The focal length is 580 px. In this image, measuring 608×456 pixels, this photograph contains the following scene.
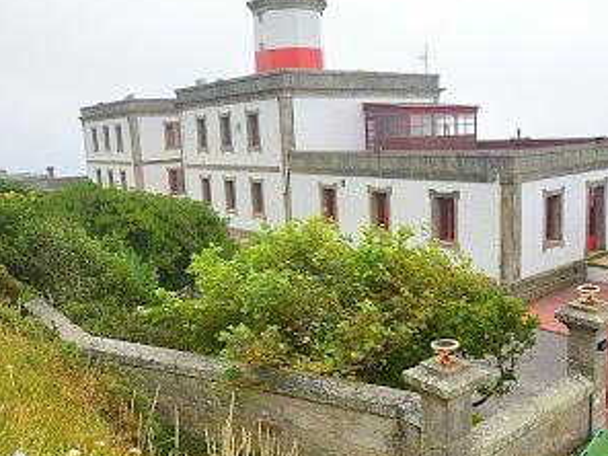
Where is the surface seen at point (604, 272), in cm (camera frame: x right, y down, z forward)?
(973, 141, 1802)

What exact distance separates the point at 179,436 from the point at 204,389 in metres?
0.77

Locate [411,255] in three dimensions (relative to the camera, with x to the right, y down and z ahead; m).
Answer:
(1.43, 0.35, 7.52)

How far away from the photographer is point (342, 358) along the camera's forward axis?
21.9 feet

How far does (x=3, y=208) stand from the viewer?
46.4ft

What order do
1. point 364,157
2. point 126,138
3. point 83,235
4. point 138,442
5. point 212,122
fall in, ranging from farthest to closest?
point 126,138 → point 212,122 → point 364,157 → point 83,235 → point 138,442

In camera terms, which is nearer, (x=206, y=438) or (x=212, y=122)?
(x=206, y=438)

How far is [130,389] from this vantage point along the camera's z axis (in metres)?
7.84

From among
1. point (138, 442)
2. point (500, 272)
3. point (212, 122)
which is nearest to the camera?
point (138, 442)

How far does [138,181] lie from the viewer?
1365 inches

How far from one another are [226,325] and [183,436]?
157 cm

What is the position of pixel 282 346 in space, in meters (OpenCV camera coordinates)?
(-0.22, 1.34, 6.79)

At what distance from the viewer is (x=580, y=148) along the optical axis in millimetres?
17310

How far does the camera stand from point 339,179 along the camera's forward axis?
2110 cm

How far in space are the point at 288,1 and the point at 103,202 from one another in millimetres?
16915

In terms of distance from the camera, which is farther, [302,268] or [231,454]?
[302,268]

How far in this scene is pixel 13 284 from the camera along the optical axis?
464 inches

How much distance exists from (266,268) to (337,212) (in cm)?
1391

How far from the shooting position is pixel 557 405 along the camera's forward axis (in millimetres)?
7348

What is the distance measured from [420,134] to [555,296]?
1025cm

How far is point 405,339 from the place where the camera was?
275 inches

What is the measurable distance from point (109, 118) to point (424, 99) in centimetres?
2025

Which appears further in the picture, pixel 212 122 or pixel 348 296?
pixel 212 122
